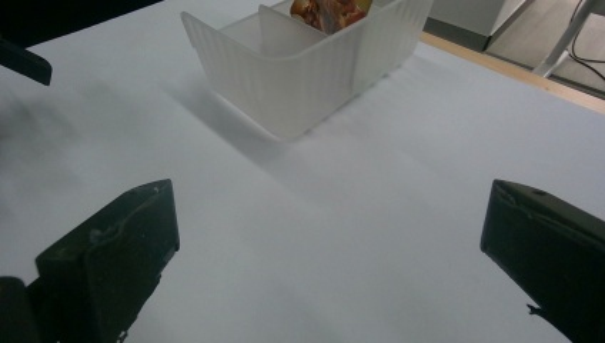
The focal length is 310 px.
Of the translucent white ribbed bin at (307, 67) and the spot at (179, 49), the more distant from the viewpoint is the spot at (179, 49).
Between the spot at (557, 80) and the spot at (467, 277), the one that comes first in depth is the spot at (467, 277).
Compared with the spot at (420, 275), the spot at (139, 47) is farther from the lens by 18.7 centimeters.
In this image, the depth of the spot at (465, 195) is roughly 24.6 centimeters.
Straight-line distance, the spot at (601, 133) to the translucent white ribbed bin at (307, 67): 28.3 centimeters.
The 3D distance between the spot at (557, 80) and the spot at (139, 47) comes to 164.8 centimeters.
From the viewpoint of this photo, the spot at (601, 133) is 28.5 centimeters away.
